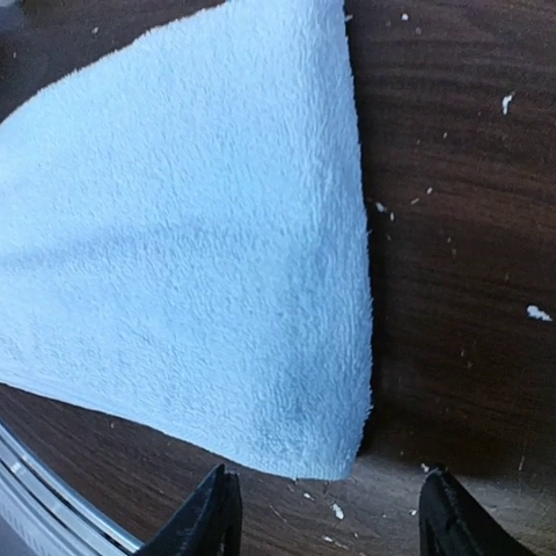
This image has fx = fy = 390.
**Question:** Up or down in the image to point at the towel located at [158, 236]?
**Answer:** I'd say up.

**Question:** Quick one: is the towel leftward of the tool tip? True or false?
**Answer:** True.

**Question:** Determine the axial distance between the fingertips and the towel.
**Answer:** 7.0 cm in the pointing direction.

